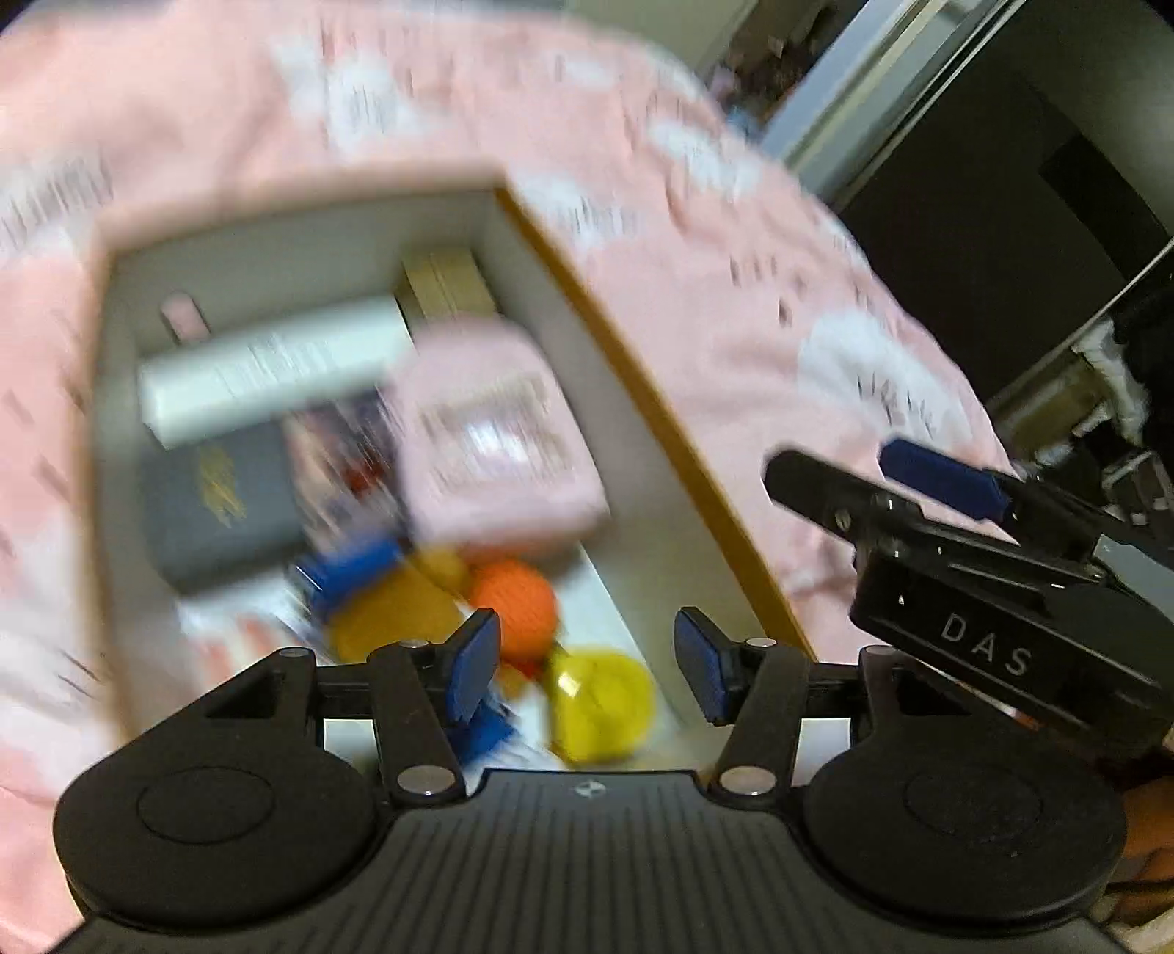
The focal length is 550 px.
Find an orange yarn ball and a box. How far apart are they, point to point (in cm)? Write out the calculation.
Orange yarn ball: pixel (507, 588), depth ≈ 21.7 cm
Box: pixel (332, 240), depth ≈ 22.5 cm
Gap in the image plane ≈ 18.5 cm
Depth gap = 22.5 - 21.7 = 0.8 cm
Distance = √(gap in the image plane² + depth gap²) = √(18.5² + 0.8²) = 18.5 cm
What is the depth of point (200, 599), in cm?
19.6
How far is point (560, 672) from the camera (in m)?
0.214
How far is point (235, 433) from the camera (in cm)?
21.9
